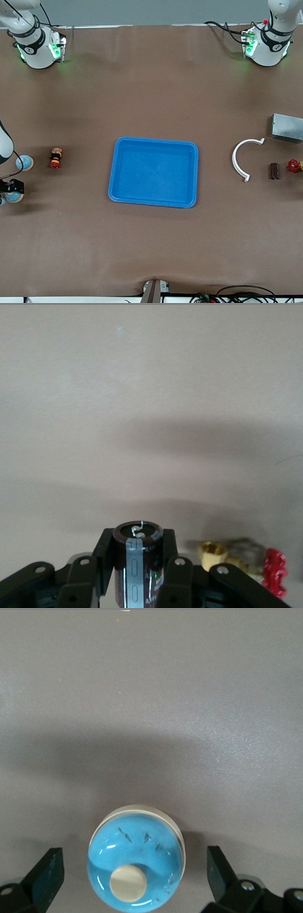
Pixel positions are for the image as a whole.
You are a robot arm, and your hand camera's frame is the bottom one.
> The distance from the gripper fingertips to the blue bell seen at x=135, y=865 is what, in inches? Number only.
1.2
